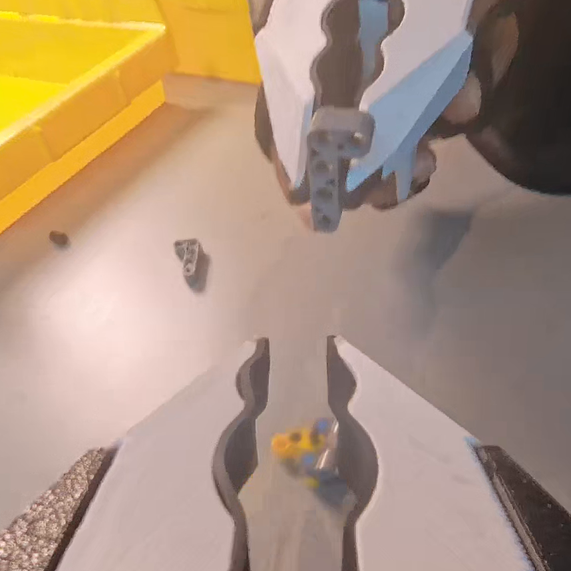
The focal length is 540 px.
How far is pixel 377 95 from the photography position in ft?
0.51

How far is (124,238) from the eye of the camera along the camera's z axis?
13.50 inches

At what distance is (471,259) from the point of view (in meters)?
0.28

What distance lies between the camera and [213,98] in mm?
469

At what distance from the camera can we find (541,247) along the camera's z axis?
282 millimetres

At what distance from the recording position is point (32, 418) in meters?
0.25

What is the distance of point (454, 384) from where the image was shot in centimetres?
22.4

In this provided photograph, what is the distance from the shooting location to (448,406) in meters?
0.22
